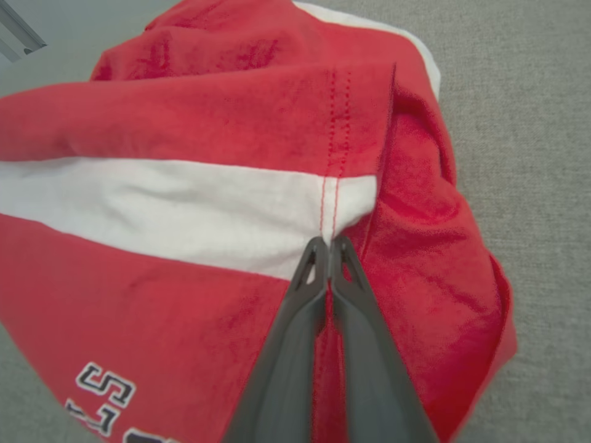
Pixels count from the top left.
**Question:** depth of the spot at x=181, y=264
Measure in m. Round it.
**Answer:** About 0.11 metres

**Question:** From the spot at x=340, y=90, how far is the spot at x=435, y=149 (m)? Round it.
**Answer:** About 0.04 metres

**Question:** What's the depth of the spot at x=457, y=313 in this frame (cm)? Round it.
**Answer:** About 9 centimetres

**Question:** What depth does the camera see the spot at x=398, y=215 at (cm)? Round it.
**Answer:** About 10 centimetres

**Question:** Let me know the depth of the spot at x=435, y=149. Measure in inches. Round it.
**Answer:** About 4 inches

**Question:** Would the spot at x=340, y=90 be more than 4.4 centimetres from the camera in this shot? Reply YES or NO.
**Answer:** YES

